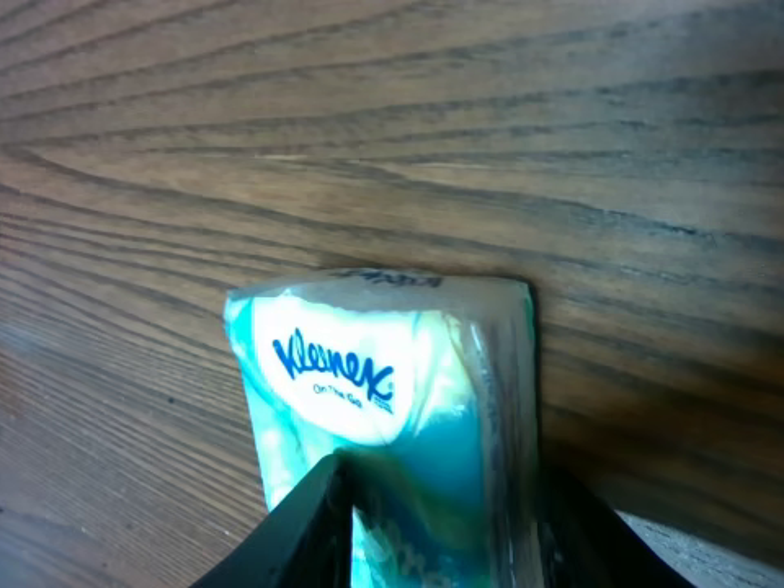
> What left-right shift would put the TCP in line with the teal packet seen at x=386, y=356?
left: 1.1cm
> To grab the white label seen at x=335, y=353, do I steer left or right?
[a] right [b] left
b
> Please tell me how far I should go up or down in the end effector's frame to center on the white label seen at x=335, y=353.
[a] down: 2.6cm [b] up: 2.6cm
b
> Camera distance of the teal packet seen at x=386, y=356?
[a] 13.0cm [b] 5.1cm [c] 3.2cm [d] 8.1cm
d
